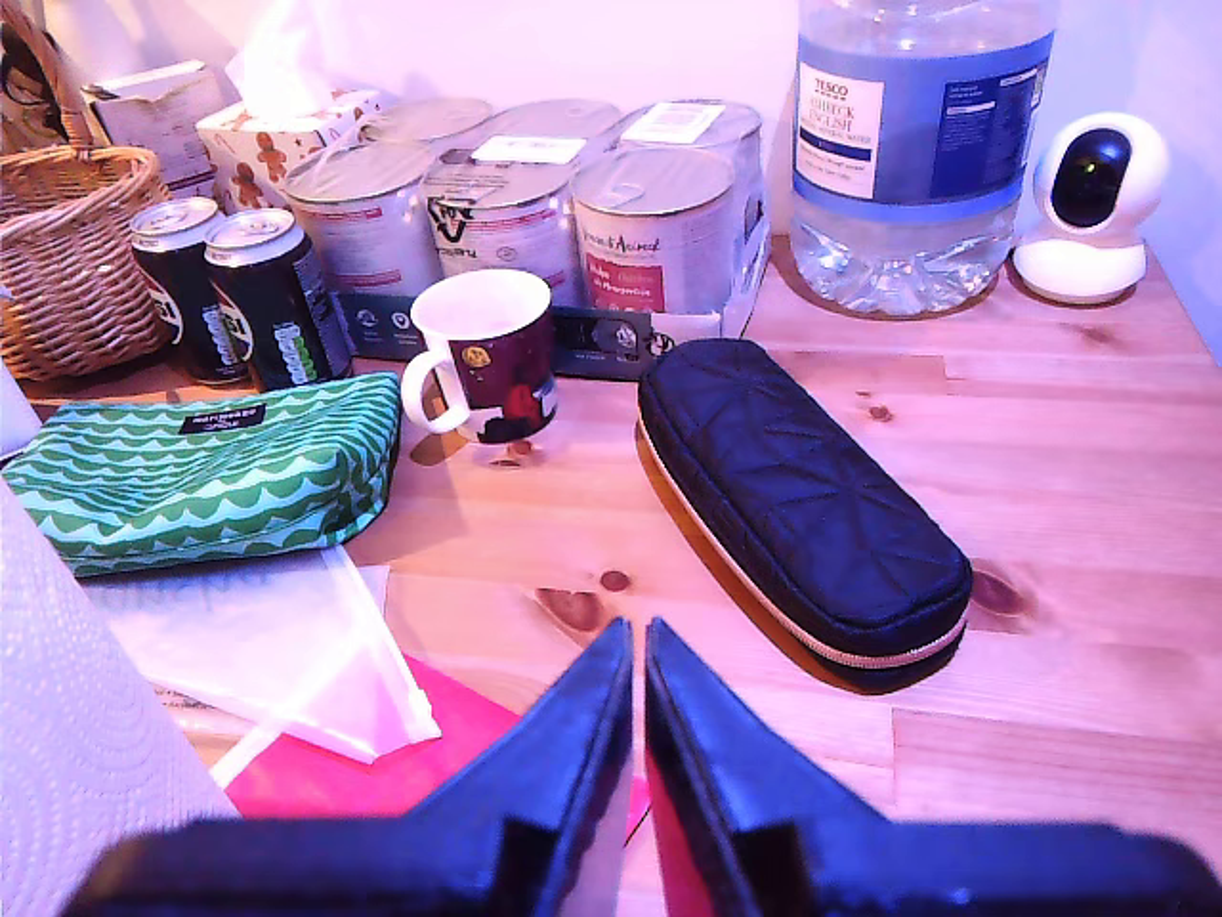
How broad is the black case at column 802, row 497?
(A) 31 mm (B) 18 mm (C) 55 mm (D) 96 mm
D
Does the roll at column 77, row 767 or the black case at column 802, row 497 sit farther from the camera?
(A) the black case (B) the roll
A
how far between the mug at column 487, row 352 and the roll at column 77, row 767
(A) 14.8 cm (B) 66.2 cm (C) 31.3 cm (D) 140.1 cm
C
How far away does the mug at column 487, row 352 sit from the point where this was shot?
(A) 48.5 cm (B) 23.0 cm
A
